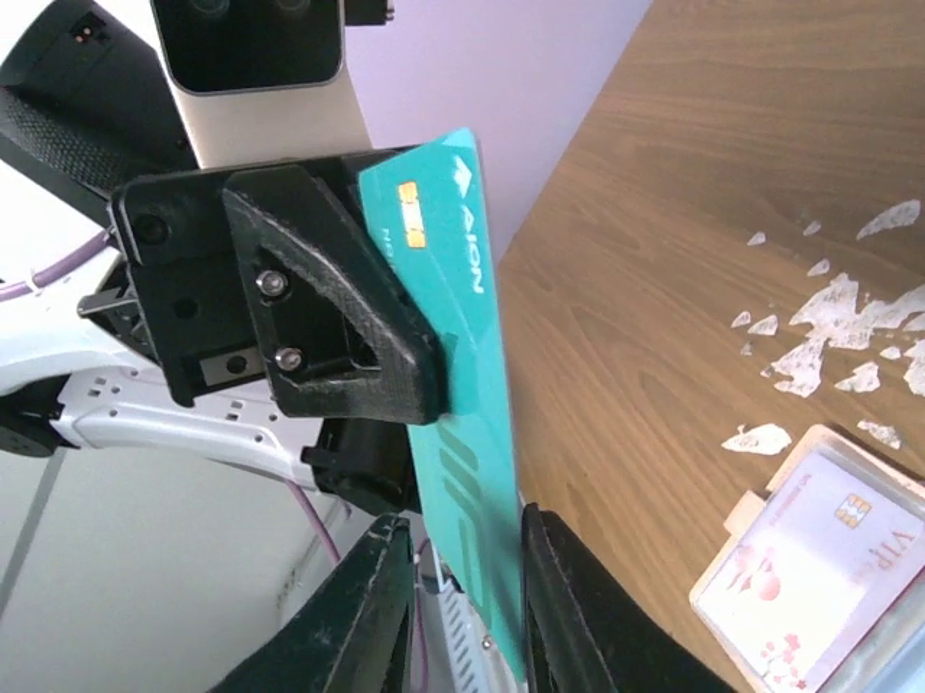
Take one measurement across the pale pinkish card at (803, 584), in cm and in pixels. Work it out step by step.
Actual size ≈ 8.7 cm
Opposite edges: (743, 658), (879, 493)
Size in the image = √((879 − 743)² + (658 − 493)²) = 214 px
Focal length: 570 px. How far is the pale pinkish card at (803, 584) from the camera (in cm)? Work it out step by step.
Depth = focal length × actual size ÷ size in the image = 570 × 8.7 ÷ 214 = 23.2 cm
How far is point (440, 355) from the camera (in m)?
0.100
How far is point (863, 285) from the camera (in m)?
0.260
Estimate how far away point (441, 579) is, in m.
0.484
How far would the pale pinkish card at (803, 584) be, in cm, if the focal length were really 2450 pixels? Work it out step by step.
Depth = focal length × actual size ÷ size in the image = 2450 × 8.7 ÷ 214 = 99.6 cm
